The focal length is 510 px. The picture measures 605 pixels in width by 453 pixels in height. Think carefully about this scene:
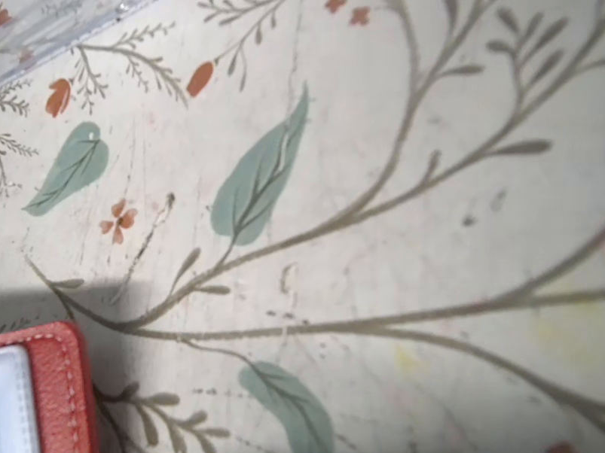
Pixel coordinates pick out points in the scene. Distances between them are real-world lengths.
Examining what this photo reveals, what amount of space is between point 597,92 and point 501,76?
0.013 metres

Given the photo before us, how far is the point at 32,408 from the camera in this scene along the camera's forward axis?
0.090m

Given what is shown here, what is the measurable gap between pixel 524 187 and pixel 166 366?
7.2 cm

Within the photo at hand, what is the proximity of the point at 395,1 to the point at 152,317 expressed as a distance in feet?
0.253

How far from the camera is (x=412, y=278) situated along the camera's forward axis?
91 millimetres

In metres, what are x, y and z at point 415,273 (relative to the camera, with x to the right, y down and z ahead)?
(0.017, 0.008, 0.092)

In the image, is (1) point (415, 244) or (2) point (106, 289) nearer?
(1) point (415, 244)

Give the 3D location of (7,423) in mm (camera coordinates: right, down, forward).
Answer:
(-58, 37, 88)

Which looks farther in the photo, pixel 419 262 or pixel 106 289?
pixel 106 289

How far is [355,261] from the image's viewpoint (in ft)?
0.314

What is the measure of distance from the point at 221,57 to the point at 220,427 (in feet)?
0.255

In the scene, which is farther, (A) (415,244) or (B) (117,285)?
(B) (117,285)

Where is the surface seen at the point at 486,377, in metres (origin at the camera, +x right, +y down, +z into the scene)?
(0.026, 0.022, 0.084)

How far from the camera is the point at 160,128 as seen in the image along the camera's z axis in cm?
12.3

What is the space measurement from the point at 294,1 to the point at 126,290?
71mm

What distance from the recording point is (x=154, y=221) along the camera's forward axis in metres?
0.116

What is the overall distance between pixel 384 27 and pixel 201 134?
42 millimetres

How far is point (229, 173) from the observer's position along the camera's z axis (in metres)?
0.111

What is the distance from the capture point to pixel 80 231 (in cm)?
12.5

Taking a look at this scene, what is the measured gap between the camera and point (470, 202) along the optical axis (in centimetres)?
9.1

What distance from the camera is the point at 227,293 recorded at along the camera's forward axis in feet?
0.340
